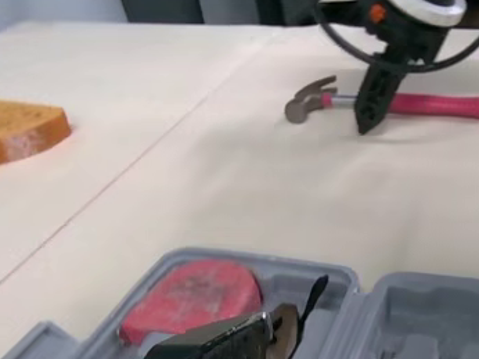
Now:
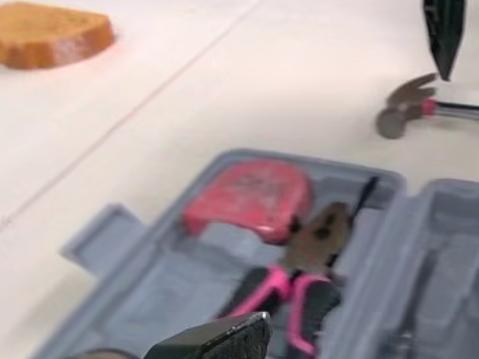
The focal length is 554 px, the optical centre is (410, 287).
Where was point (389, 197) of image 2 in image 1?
[342, 294]
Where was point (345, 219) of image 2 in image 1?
[294, 323]
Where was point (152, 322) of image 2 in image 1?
out of view
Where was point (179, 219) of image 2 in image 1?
[117, 331]
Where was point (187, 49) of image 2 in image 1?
[144, 137]
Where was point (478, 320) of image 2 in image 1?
out of view
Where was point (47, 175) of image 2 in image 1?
out of view
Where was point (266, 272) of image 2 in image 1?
out of view
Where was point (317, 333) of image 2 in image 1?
out of view
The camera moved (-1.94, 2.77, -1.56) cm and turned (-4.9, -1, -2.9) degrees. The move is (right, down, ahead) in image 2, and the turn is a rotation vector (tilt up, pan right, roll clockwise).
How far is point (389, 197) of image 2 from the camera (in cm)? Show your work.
In image 1: (342, 294)
Lens distortion: small
Without the rotation = (342, 294) rotated by (4.9, 1, 2.9) degrees = (353, 243)
Shift in y = 243 - 197 = 46 px
Pixels from centre = 243 - 287 = -44 px
Depth = (focal length * move down - pixels from centre * move ahead) / shift = (554 * 2.77 - (-44) * (-1.56)) / 46 = (1534.58 - 68.64) / 46 = 1465.94 / 46 = 31.9 cm
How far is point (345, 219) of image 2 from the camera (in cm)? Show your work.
In image 1: (294, 323)
Lens distortion: small
Without the rotation = (294, 323) rotated by (4.9, 1, 2.9) degrees = (304, 270)
Shift in y = 270 - 219 = 51 px
Pixels from centre = 270 - 287 = -17 px
Depth = (focal length * move down - pixels from centre * move ahead) / shift = (554 * 2.77 - (-17) * (-1.56)) / 51 = (1534.58 - 26.52) / 51 = 1508.06 / 51 = 29.6 cm
